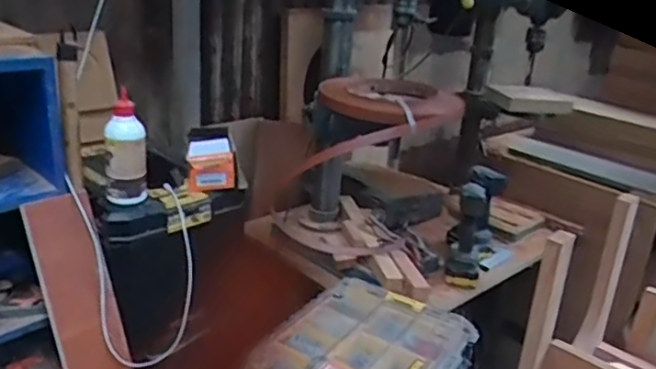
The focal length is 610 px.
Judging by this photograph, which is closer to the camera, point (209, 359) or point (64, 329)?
point (64, 329)

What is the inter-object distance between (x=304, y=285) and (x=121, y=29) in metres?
0.814

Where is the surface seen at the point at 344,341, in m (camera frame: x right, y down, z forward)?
(0.033, 0.305, 1.187)

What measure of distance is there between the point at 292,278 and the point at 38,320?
1.806 feet

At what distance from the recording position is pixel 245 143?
1.866 meters

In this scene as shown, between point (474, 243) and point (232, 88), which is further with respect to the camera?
point (232, 88)

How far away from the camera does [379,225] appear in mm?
1535

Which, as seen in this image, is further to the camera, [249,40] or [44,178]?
[249,40]

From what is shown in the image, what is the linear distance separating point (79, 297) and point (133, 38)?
77.7 cm

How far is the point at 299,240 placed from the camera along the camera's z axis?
1.546 m

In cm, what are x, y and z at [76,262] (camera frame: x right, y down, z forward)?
(-44.4, 13.9, 107.8)

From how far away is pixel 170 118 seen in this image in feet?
5.280

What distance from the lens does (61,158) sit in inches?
43.11

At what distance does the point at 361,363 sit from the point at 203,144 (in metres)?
0.527

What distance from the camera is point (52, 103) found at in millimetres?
1031

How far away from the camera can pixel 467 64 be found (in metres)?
2.291

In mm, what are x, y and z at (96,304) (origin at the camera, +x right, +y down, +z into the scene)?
(-414, 215, 1092)

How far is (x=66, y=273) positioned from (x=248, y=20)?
1.039m

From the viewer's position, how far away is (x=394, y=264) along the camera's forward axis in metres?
1.383

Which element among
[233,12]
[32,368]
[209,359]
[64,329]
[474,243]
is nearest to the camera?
[64,329]

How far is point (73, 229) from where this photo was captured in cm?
107.5

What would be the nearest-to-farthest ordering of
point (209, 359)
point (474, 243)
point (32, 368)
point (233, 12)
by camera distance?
point (32, 368) → point (209, 359) → point (474, 243) → point (233, 12)

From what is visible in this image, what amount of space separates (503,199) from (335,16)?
2.436 feet
